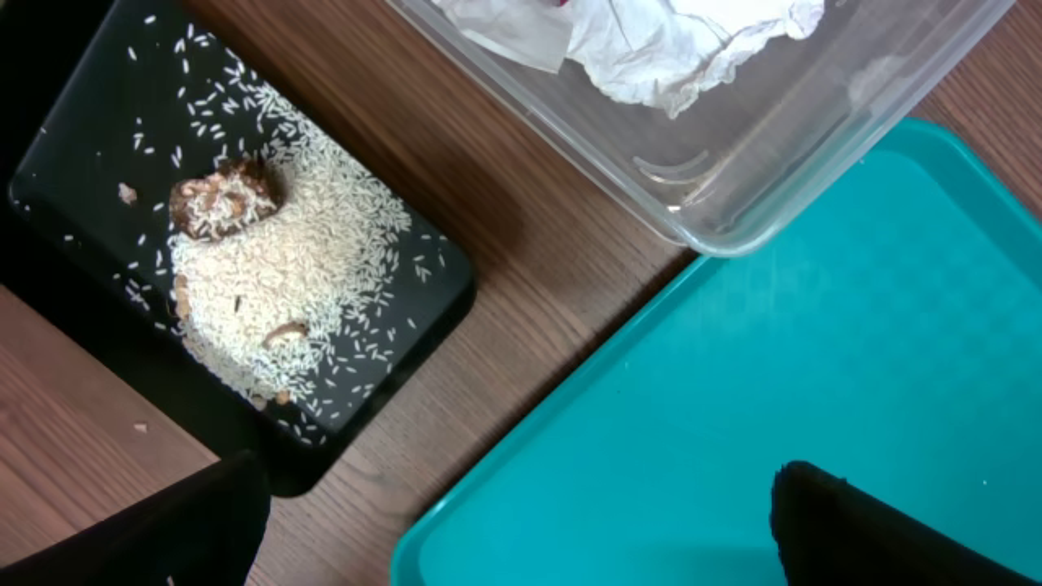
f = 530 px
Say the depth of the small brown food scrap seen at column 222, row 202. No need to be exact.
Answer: roughly 28 centimeters
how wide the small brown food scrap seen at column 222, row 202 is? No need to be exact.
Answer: roughly 3 centimeters
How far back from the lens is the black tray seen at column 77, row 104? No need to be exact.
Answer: roughly 31 centimeters
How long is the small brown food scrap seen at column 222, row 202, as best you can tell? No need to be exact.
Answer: roughly 6 centimeters
